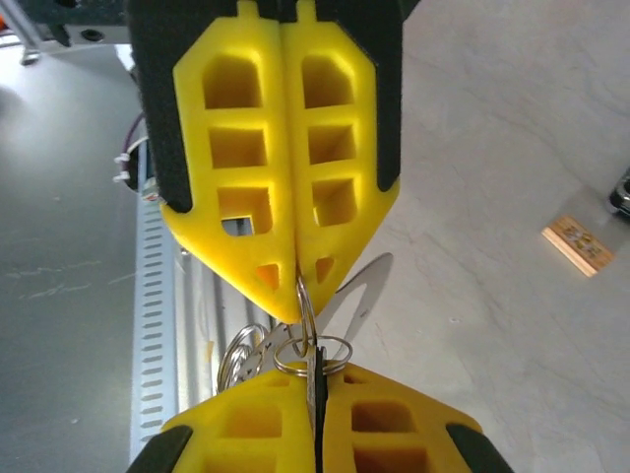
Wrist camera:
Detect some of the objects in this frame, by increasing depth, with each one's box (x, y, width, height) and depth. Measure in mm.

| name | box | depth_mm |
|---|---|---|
| black metal object | [48, 24, 23, 23] | 98 |
| wooden block | [542, 216, 72, 61] | 378 |
| black metal object | [607, 169, 23, 50] | 384 |

